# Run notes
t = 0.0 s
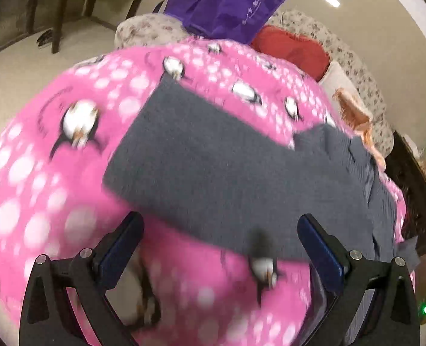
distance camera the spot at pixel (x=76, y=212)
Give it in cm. approx. 8.8 centimetres
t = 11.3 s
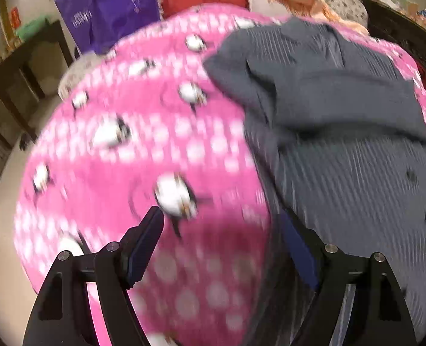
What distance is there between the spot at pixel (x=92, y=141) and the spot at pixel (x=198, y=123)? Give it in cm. approx. 12.8 centimetres
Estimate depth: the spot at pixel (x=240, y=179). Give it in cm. approx. 16.5 centimetres
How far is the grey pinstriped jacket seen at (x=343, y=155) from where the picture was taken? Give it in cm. approx. 15.7 centimetres
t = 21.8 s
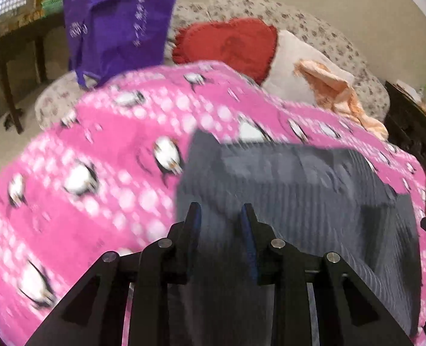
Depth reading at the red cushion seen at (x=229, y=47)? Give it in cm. approx. 58.1 centimetres
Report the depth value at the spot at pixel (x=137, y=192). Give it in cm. approx. 18.5 centimetres
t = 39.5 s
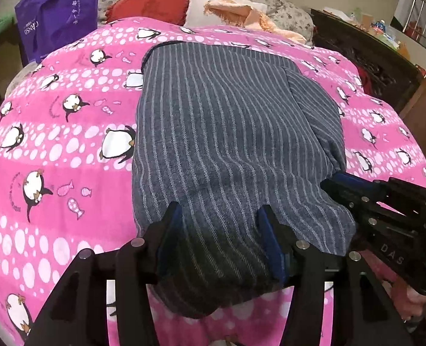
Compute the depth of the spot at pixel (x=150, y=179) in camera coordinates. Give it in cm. approx. 11.8 centimetres
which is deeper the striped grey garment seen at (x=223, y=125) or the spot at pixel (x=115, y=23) the spot at pixel (x=115, y=23)
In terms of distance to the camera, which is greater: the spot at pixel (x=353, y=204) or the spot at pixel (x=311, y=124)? the spot at pixel (x=311, y=124)
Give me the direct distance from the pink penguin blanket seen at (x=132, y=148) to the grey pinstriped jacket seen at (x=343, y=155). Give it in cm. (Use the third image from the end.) approx. 22.0 centimetres
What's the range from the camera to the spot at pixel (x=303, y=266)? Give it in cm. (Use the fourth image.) approx. 6.2 centimetres
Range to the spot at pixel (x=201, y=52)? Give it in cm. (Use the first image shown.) approx. 26.2 centimetres
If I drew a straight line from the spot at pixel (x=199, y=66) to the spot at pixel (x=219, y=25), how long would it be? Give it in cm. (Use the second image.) approx. 12.7 centimetres
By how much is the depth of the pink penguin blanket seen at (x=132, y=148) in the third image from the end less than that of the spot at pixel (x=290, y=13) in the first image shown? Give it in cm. 48.9 centimetres
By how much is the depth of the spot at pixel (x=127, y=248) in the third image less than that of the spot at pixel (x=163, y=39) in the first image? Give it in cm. 23.1 centimetres
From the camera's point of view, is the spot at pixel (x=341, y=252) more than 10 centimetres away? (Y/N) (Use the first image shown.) N
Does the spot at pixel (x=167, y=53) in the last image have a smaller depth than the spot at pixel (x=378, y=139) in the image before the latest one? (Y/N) Y
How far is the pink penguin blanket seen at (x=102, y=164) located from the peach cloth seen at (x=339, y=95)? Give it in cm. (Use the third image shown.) approx. 72.4 centimetres
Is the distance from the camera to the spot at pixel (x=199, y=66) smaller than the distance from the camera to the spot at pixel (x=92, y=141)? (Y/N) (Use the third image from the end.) N
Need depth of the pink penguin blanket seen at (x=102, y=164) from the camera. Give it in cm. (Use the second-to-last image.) approx. 19.0 centimetres
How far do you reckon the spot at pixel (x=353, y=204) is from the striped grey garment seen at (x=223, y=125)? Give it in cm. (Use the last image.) approx. 12.1 centimetres
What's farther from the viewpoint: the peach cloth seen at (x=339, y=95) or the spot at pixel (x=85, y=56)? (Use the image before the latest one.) the peach cloth seen at (x=339, y=95)
